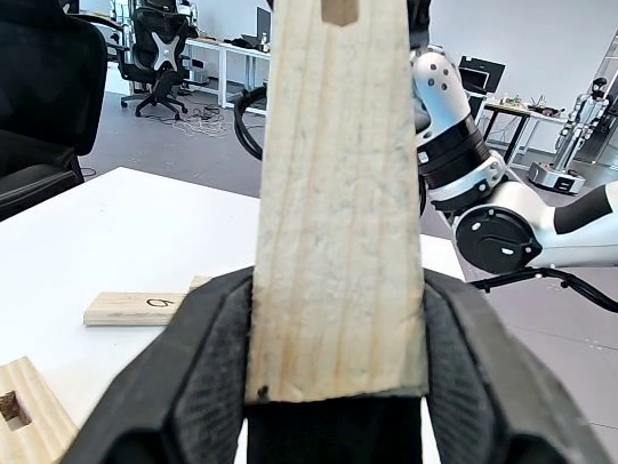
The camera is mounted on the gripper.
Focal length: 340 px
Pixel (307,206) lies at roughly 85mm from the camera.
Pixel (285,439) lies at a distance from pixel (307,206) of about 54mm.
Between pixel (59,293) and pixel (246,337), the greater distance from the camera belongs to pixel (59,293).
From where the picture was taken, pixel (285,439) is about 77mm away.
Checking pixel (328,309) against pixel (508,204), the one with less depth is pixel (328,309).
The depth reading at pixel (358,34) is 94mm.
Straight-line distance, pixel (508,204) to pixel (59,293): 485mm.
